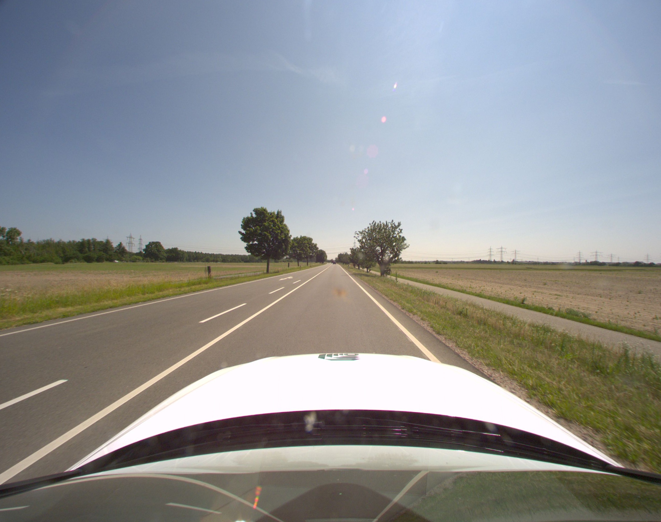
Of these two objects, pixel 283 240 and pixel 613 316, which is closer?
pixel 613 316

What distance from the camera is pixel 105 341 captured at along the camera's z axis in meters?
4.97

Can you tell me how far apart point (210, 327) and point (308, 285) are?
10.5m

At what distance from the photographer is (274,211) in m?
36.6

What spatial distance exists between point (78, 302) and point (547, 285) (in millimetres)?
39026

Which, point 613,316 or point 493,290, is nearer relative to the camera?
point 613,316

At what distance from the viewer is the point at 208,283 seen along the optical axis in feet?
58.9

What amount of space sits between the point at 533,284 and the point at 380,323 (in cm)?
3191

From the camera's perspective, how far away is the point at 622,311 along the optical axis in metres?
13.7

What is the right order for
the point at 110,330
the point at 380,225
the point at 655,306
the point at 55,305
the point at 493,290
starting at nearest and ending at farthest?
the point at 110,330
the point at 55,305
the point at 655,306
the point at 493,290
the point at 380,225

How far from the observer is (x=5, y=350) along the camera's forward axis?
14.9ft

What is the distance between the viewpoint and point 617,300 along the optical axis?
17.5 metres

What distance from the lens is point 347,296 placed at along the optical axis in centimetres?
1071

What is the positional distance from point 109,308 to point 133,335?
4.98 meters

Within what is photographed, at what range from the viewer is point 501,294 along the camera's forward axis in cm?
2132

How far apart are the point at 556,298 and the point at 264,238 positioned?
30.9m

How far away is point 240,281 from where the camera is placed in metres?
20.6

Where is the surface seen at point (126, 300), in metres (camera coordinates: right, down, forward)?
(-8.79, 1.69, 10.42)

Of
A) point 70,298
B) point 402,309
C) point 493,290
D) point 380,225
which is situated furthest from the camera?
point 380,225

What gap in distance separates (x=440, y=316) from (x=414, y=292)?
20.1ft

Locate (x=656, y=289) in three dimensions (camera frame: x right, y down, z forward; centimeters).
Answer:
(2996, 278, 2309)

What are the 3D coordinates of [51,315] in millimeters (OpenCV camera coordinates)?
(-8523, 1674, 7432)

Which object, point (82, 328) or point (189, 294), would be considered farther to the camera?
point (189, 294)
